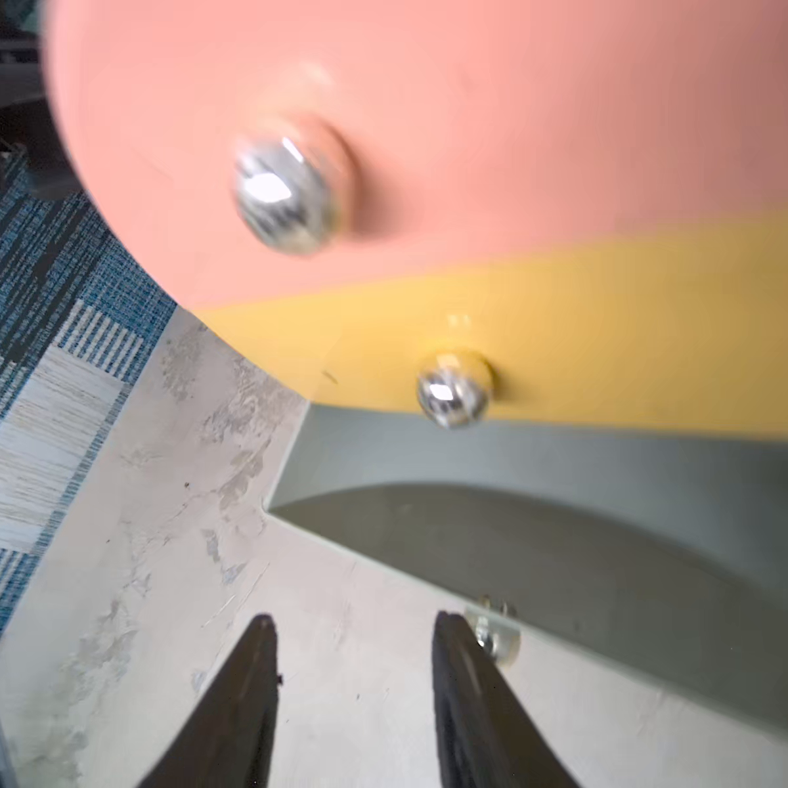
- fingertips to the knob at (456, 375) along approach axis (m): 0.038
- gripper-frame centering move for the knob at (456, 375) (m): right: 0.024 / up: 0.041
